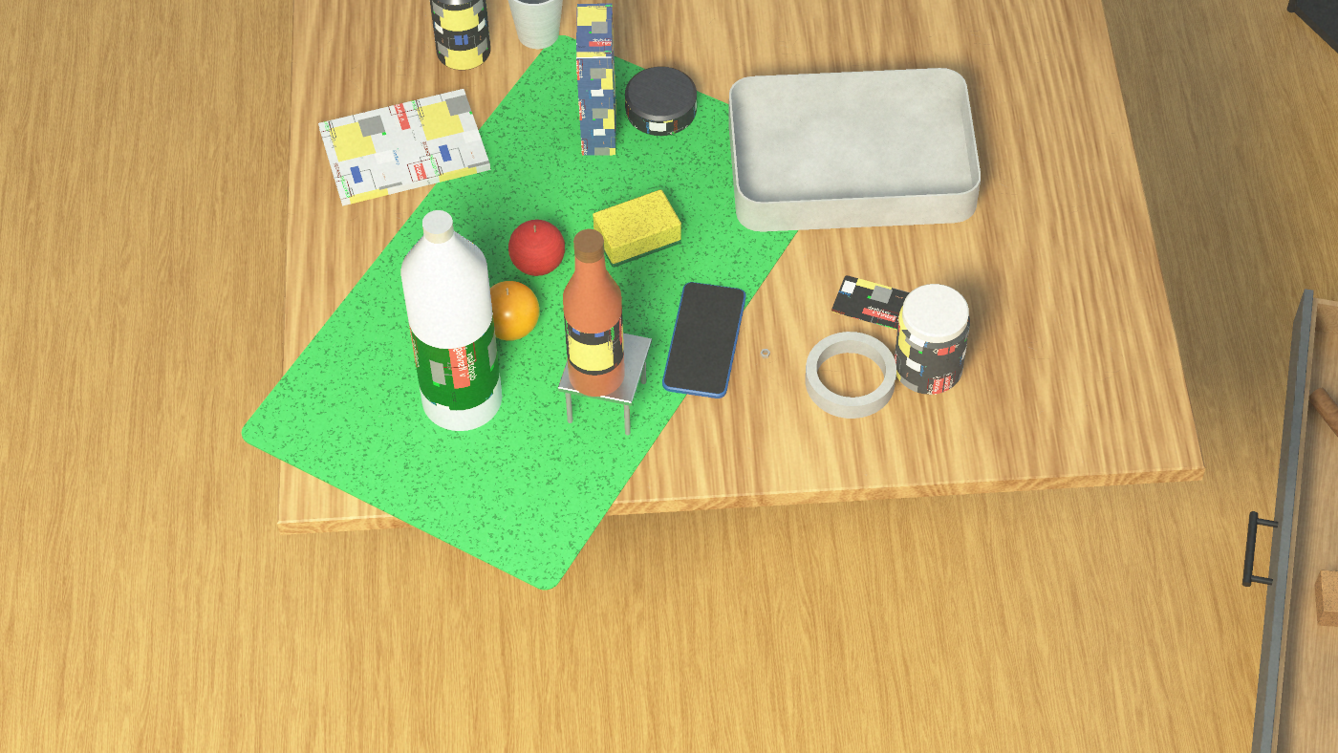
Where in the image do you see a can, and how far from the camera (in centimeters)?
(660,100), 290.2 centimeters

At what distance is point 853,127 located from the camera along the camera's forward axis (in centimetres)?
291.8

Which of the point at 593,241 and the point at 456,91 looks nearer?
the point at 593,241

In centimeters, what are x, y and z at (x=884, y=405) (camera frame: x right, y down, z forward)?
(23.5, 3.2, 269.8)

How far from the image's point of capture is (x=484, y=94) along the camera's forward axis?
296.0 cm

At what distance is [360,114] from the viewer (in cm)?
292.7

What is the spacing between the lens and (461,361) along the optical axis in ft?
8.457

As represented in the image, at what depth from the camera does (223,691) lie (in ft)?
10.748

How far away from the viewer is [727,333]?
274.4 centimetres

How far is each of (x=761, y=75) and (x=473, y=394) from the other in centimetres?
55.7

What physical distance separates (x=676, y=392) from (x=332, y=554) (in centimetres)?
86.3

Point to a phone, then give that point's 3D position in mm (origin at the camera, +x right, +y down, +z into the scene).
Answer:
[704, 340], at (40, -40, 2739)

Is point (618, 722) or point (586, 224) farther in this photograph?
point (618, 722)

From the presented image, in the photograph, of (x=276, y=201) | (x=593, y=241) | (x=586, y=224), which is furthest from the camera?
(x=276, y=201)

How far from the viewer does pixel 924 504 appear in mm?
3430

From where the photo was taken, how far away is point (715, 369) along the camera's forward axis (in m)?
2.716

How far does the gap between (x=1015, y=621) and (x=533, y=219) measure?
935 mm

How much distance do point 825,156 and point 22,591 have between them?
1.287 meters

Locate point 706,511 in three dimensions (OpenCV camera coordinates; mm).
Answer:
(52, 188, 3427)
